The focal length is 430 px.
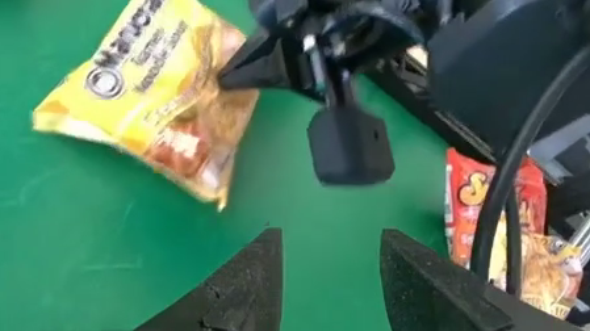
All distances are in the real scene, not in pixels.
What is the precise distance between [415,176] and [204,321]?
390 mm

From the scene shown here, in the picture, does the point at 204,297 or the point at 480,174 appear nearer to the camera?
the point at 204,297

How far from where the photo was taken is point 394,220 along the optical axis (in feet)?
1.237

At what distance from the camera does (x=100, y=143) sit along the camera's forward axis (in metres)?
0.262

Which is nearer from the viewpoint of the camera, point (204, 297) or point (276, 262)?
point (204, 297)

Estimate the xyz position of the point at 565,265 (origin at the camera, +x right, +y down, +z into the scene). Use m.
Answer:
(0.233, 0.087, 0.363)

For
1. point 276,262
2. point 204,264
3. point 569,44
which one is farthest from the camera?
point 204,264

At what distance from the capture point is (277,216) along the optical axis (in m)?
0.310

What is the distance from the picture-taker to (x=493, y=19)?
134 millimetres

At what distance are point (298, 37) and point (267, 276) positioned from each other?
0.475ft

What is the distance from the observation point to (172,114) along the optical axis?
0.267m

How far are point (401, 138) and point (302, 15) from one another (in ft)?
0.948

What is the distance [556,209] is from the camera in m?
0.516

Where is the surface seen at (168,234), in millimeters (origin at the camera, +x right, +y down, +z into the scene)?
(-77, 42, 259)

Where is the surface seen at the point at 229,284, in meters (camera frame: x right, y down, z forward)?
(-0.011, 0.021, 0.073)

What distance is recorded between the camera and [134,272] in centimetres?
23.7

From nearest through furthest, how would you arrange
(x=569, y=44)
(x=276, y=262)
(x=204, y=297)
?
(x=204, y=297) < (x=276, y=262) < (x=569, y=44)

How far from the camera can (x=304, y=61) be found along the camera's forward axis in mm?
251

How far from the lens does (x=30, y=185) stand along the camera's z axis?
0.229 meters

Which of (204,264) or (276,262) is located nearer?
(276,262)

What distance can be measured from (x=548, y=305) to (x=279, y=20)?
1.048 ft

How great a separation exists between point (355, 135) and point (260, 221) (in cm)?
10.9

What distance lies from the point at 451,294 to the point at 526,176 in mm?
400
